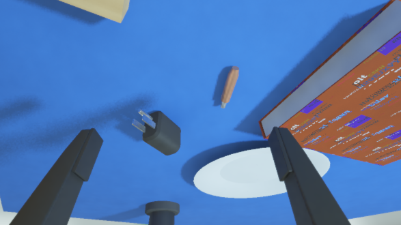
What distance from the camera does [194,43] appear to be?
0.15m

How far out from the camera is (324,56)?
0.16 metres

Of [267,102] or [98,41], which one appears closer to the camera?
[98,41]

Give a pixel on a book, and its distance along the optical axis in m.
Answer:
[358,94], 0.162 m

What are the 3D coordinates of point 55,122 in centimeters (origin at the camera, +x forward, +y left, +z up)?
(21.1, 16.8, -1.1)

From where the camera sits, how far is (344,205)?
56.9 centimetres

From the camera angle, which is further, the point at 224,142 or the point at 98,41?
the point at 224,142

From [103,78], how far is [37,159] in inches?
8.68

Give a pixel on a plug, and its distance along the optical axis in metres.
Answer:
[229,86], 0.169 metres

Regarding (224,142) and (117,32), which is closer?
(117,32)

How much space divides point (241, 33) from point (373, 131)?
18.7 cm

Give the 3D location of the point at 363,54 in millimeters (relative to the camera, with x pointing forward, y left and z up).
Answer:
(139, -117, 42)

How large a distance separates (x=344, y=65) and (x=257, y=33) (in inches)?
2.89

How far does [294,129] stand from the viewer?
19.8 centimetres

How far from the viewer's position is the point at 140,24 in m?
0.13

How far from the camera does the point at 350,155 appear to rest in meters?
0.25

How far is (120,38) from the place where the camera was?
139 millimetres

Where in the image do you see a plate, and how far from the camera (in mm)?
[248, 174], 343 mm

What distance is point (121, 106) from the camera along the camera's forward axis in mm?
195

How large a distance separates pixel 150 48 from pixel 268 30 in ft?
0.30
